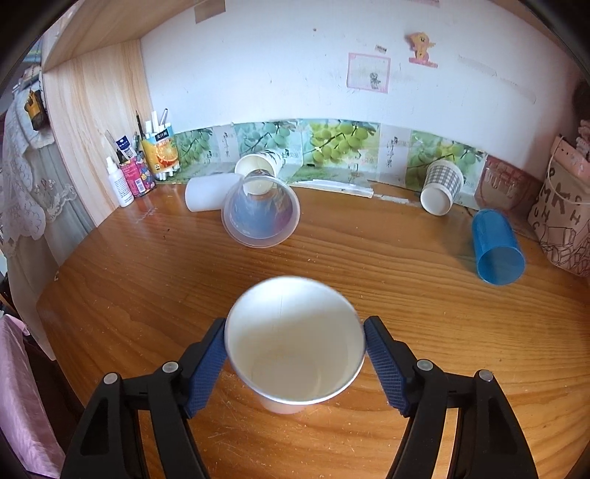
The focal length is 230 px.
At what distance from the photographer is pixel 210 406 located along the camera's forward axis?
0.152 meters

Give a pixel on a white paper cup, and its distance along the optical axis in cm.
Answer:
(295, 346), 11.5 cm

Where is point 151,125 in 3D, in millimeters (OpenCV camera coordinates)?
(-356, -323, 391)

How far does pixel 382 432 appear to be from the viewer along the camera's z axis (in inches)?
5.12

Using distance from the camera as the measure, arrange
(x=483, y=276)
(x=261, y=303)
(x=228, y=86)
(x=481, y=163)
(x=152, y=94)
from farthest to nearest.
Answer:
(x=152, y=94) → (x=228, y=86) → (x=481, y=163) → (x=483, y=276) → (x=261, y=303)

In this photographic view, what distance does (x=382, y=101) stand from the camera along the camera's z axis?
0.303 meters

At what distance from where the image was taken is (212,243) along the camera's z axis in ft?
0.973

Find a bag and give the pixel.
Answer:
[560, 221]

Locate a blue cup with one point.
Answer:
[496,247]

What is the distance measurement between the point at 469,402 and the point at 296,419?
13.4cm

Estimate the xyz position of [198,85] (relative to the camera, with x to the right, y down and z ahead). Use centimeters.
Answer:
(-22.8, -39.5, 36.5)

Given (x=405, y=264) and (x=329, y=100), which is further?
(x=329, y=100)

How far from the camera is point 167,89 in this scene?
379 millimetres

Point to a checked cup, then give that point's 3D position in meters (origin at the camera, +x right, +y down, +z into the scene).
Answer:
(440, 188), at (0.208, -0.105, 0.274)

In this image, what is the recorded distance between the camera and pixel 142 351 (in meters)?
0.186

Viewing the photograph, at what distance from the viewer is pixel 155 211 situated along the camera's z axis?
0.382 metres

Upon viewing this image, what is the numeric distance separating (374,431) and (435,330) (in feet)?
0.369

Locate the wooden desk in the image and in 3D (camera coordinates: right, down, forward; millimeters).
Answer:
(368, 265), at (80, 7, 250)

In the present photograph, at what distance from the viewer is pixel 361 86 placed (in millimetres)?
295

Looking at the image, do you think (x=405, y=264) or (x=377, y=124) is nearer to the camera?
(x=405, y=264)

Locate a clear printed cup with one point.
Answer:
(260, 213)

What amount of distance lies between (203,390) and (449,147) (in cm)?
46.2

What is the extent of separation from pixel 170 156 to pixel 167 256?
323 mm
